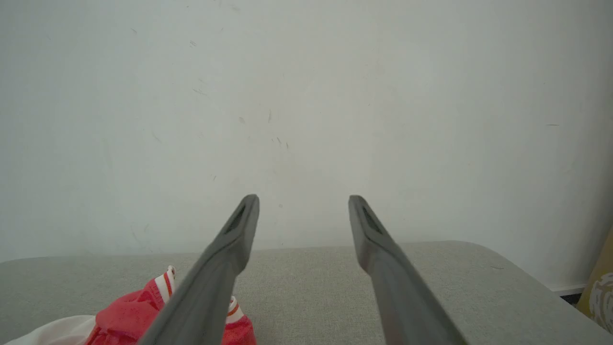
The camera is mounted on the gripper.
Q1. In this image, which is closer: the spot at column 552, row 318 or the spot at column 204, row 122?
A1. spot at column 552, row 318

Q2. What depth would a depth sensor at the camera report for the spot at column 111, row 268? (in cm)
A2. 42.0

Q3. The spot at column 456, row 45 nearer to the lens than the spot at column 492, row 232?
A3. yes

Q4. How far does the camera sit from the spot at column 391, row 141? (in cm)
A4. 53.1

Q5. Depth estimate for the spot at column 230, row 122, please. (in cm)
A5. 52.4

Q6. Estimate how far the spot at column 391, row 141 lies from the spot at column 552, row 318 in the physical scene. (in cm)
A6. 37.9

